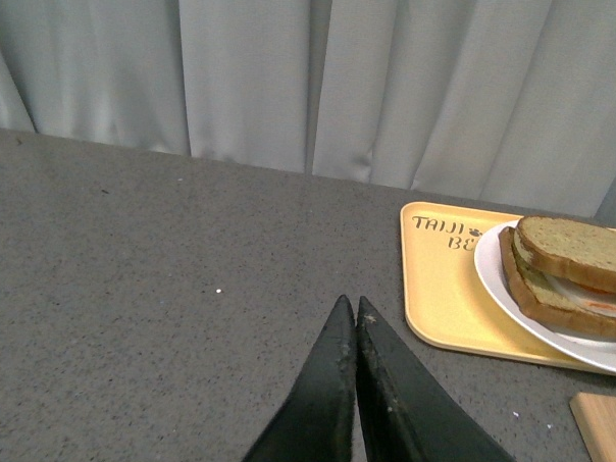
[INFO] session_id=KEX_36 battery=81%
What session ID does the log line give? The session ID in the log line is KEX_36.
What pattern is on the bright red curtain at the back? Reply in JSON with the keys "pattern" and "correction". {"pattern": "none, it looks plain", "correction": "The curtain is pale grey, not bright red."}
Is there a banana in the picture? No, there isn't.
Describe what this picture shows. A dark speckled surface in front of a pale curtain holds a yellow board with a sandwich on a white plate at the right, and a dark pointed gripper reaches in from the bottom.
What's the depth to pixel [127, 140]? 611 millimeters
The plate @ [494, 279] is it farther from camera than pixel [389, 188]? no
